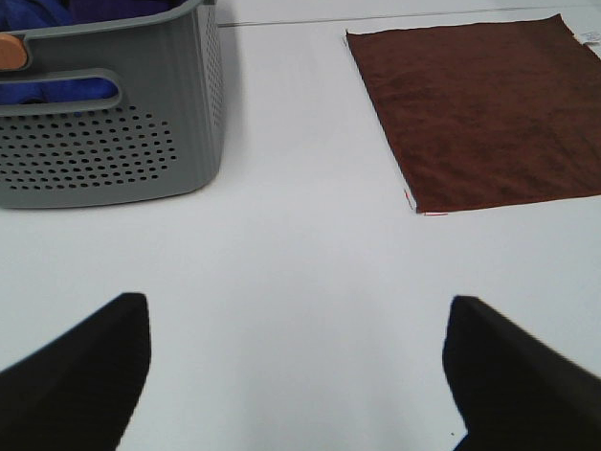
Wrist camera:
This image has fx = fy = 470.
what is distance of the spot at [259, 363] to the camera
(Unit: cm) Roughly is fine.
37cm
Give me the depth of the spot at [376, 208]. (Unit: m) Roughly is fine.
0.47m
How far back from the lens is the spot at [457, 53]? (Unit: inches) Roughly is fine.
25in
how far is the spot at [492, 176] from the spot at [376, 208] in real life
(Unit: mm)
133mm
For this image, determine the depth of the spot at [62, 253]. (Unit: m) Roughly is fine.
0.43m
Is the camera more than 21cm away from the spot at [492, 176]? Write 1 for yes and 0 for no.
1
